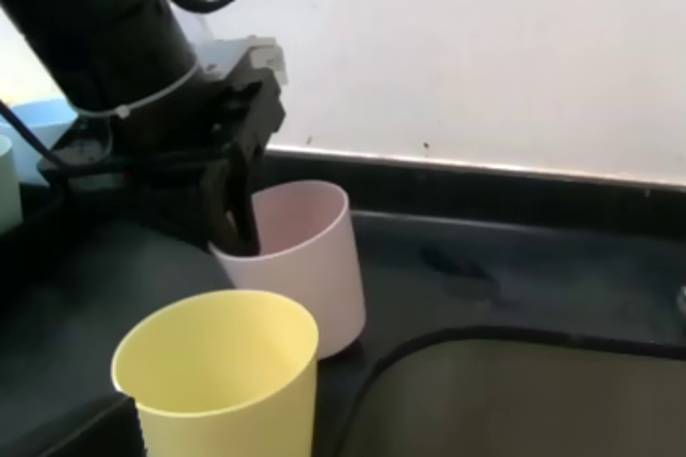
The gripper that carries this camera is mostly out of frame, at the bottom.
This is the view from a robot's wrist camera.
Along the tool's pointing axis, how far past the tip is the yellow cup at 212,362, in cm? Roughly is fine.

14 centimetres

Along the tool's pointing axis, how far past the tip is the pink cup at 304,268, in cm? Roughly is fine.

19 centimetres

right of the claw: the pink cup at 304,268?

nope

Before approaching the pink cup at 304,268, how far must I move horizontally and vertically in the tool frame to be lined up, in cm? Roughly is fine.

7 centimetres to the left; 9 centimetres down

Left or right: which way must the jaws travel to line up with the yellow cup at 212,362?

left

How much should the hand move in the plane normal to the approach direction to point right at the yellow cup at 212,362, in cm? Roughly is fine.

10 centimetres to the left; 11 centimetres down

